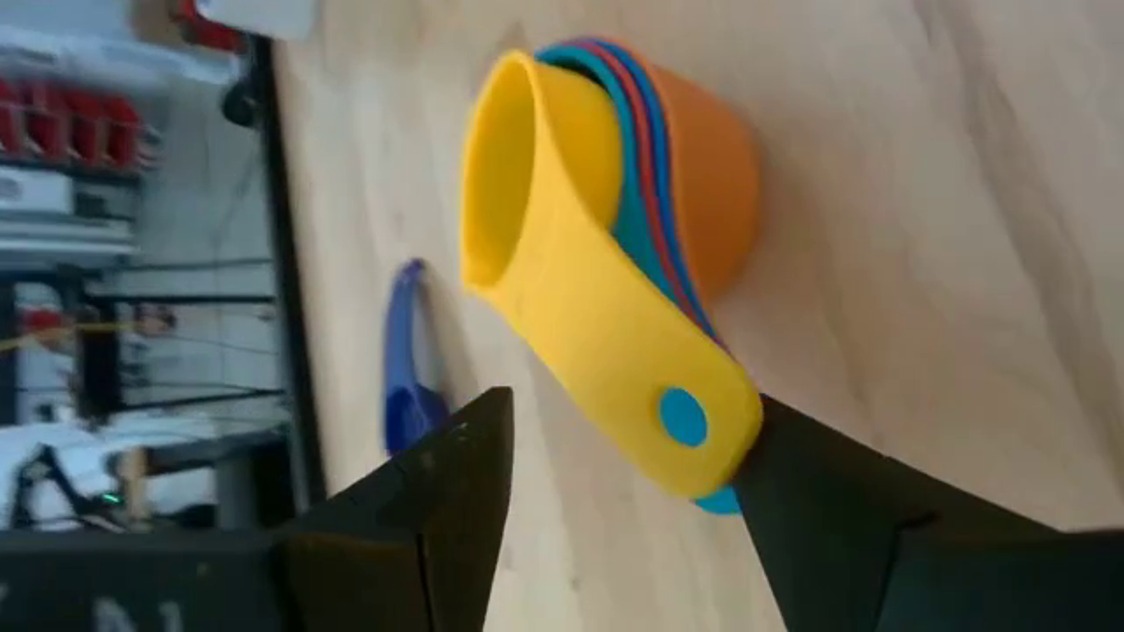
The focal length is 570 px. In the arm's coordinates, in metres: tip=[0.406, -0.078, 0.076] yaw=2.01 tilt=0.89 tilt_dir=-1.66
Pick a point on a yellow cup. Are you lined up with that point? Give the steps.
Yellow cup: pixel (626, 351)
Where the gripper would land if lowered vertically: (645, 417)
Gap right in the image ≈ -0.003 m
Gap up in the image ≈ 0.013 m
Image right, in the arm's axes = (cos(yaw), sin(yaw)) = (cos(2.01), sin(2.01)) = (-0.425, 0.905)
Image up, in the arm's axes = (-sin(yaw), cos(yaw)) = (-0.905, -0.425)
Move = gap right × image right + gap up × image up = -0.003 × (-0.425, 0.905) + 0.013 × (-0.905, -0.425) = (-0.010, -0.008) m
Goal = tip + move = (0.406, -0.078) + (-0.010, -0.008) = (0.396, -0.086) m
Length of the move = √((-0.010)² + (-0.008)²) = 0.013 m
Lined up (within 0.02 m)? 0.013 < 0.02, so yes
